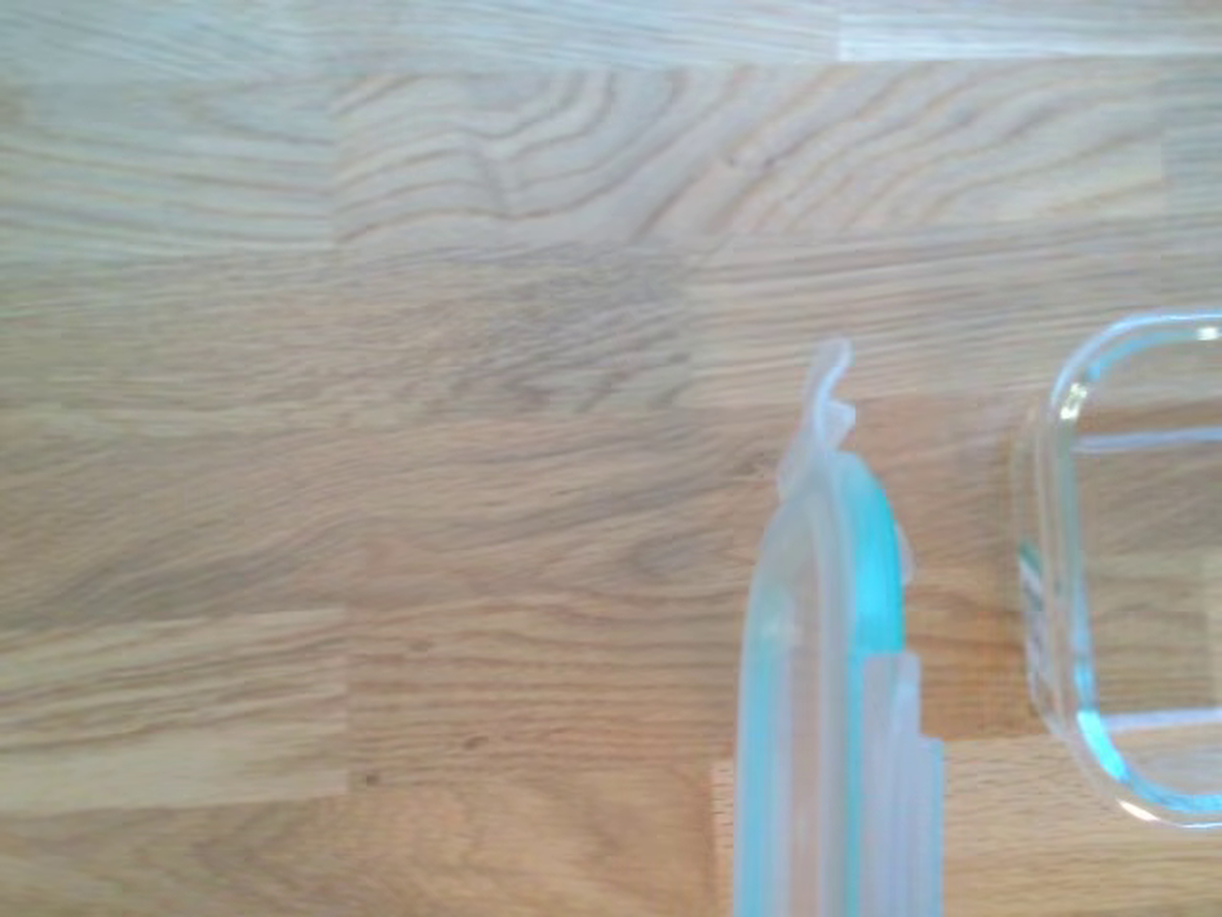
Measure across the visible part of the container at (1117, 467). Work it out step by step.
Real size ≈ 14.2 cm
Edge pixels: (1118, 323), (1118, 805)
Size in the image = 805 - 323 = 482 px
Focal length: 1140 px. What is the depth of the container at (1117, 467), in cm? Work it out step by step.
Depth = focal length · real size / size in the image = 1140 · 14.2 / 482 = 33.6 cm
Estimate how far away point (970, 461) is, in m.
0.341
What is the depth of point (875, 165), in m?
0.347
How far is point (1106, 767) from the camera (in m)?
0.326
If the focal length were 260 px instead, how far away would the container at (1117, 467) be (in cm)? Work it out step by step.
Depth = focal length · real size / size in the image = 260 · 14.2 / 482 = 7.7 cm
